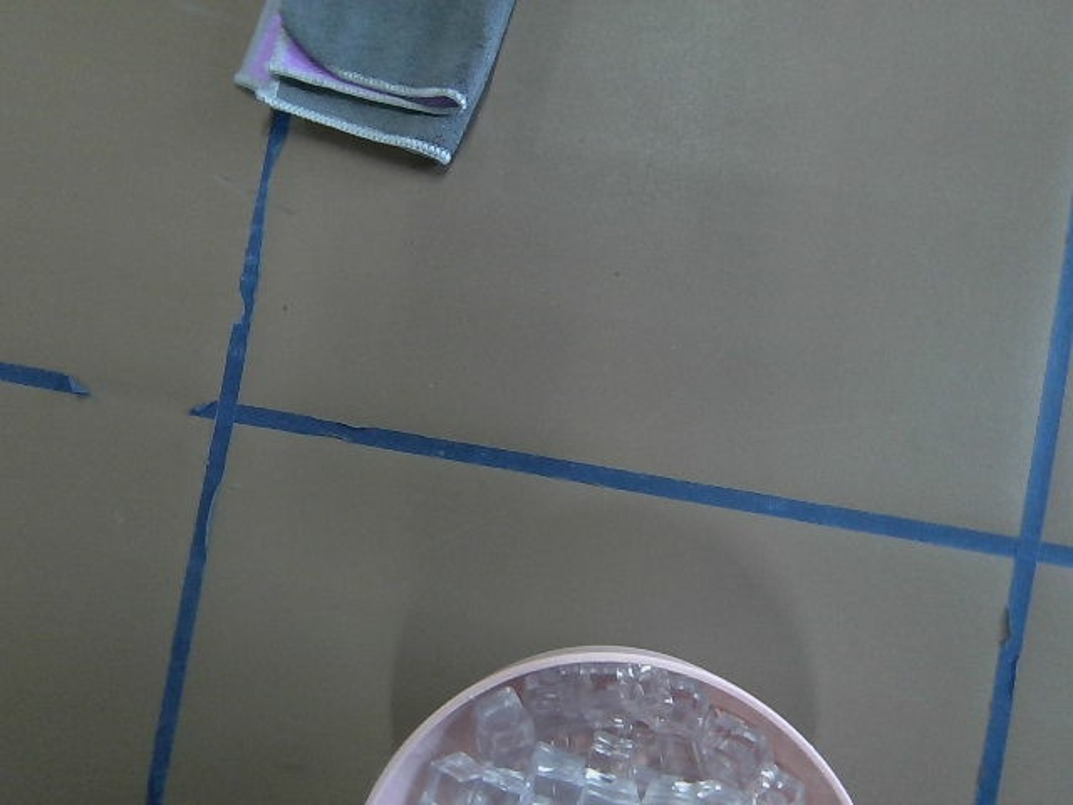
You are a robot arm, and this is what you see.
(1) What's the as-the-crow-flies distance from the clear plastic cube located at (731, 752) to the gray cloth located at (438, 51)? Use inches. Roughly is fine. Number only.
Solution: 14
